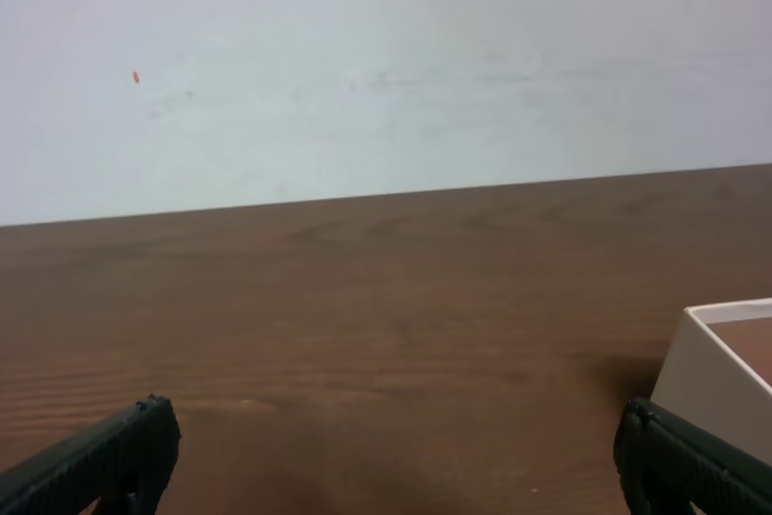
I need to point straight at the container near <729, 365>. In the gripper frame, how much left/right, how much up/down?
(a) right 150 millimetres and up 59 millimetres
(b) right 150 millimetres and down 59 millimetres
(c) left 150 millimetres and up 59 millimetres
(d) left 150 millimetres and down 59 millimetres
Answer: (b) right 150 millimetres and down 59 millimetres
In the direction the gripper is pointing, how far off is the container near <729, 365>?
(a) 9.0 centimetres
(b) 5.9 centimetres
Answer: (a) 9.0 centimetres
